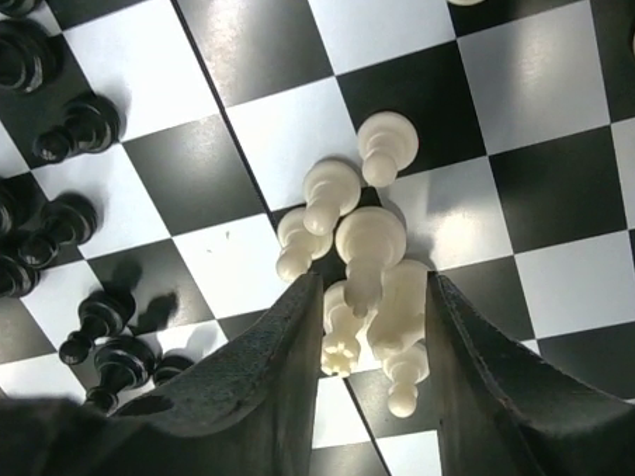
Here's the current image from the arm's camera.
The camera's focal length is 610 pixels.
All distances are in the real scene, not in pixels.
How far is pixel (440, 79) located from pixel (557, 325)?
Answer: Estimated: 8.4 cm.
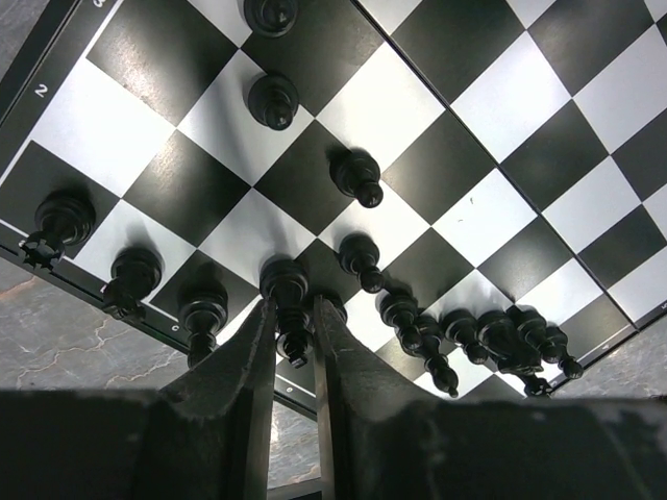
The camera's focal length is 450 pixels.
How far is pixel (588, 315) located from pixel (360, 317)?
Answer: Estimated: 11.4 cm.
